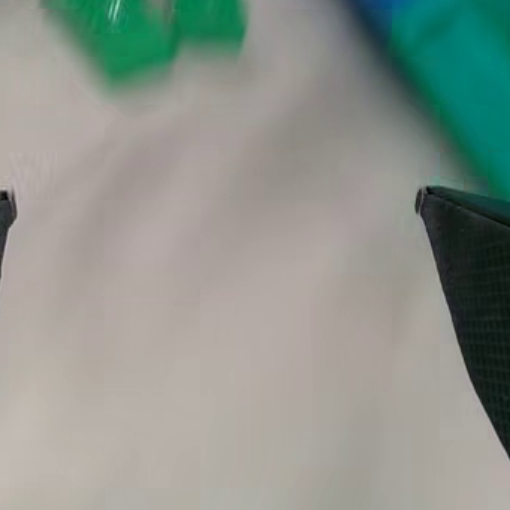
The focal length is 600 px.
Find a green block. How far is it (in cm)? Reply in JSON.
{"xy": [205, 0], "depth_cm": 25.2}
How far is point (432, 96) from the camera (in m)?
0.221
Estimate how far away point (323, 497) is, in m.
0.147
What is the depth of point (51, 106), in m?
0.230
